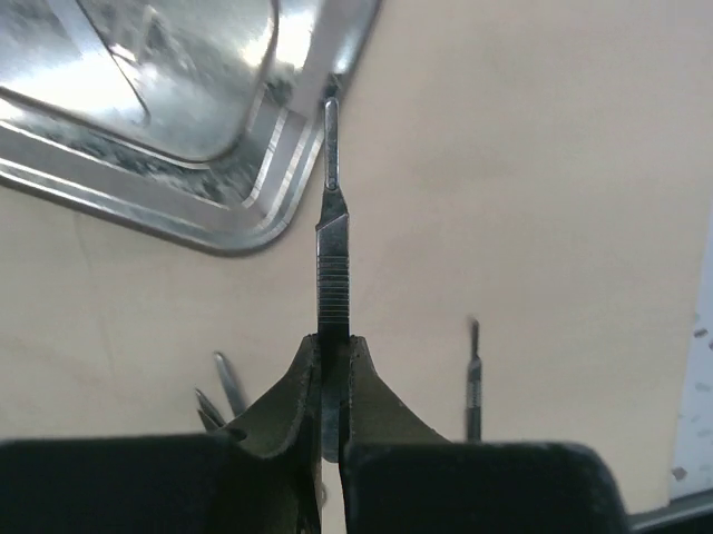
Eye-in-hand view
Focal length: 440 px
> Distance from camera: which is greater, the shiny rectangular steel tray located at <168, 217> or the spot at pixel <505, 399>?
The spot at pixel <505, 399>
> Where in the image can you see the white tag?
Not in frame
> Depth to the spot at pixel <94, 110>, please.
18.8cm
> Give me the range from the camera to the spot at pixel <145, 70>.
18.6cm
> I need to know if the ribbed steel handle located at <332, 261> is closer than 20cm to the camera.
Yes
